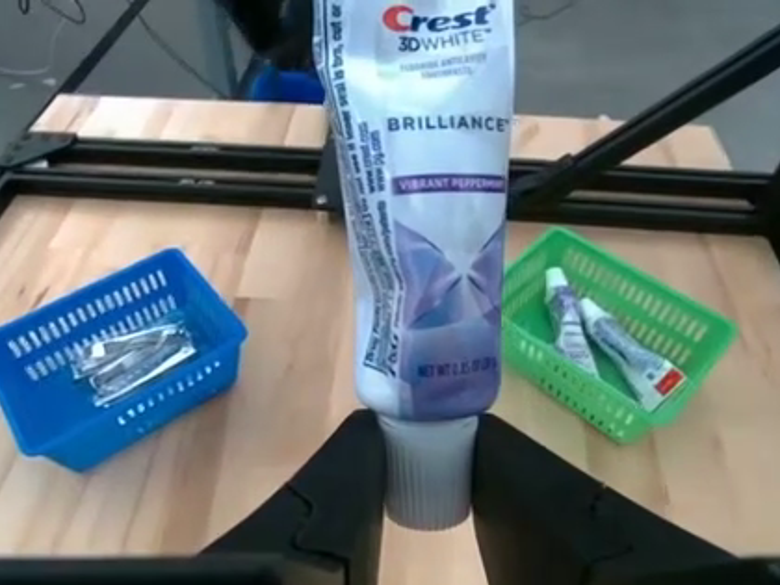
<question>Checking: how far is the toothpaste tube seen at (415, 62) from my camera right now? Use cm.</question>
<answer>Depth: 8.4 cm.</answer>
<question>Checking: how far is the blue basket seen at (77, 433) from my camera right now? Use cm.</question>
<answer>Depth: 35.9 cm.</answer>
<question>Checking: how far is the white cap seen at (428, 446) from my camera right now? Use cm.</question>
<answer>Depth: 9.5 cm.</answer>
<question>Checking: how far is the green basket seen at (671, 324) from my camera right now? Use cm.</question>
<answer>Depth: 44.2 cm.</answer>
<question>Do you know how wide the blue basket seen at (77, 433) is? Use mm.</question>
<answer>It's about 153 mm across.</answer>
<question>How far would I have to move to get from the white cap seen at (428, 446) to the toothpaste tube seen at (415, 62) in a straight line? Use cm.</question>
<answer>They're about 5.7 cm apart.</answer>
